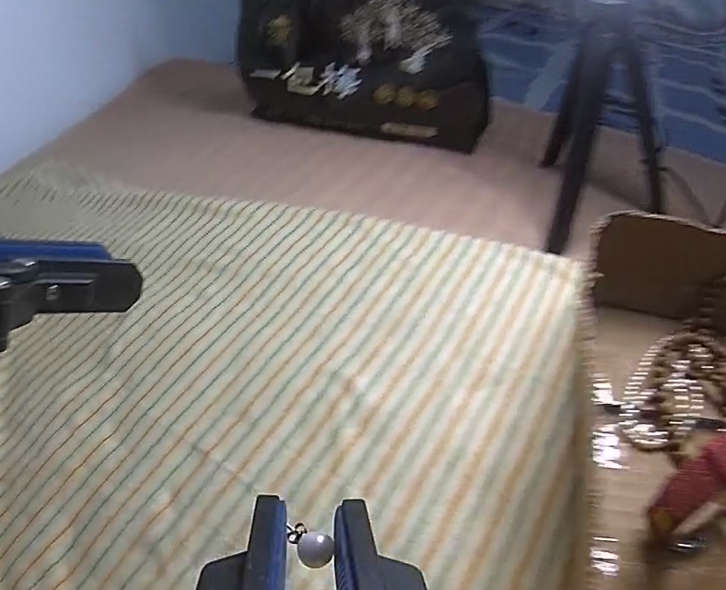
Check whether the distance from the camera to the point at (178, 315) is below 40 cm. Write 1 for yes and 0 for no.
1
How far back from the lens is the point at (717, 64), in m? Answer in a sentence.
The point at (717, 64) is at a depth of 0.858 m.
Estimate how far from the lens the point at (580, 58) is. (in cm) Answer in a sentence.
The point at (580, 58) sits 37.3 cm from the camera.
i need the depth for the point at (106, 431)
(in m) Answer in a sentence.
The camera sees the point at (106, 431) at a depth of 0.266 m.
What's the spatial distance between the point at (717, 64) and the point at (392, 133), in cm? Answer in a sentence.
The point at (717, 64) and the point at (392, 133) are 79.9 cm apart.
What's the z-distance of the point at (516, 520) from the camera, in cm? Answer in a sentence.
In camera coordinates, the point at (516, 520) has a depth of 22.3 cm.
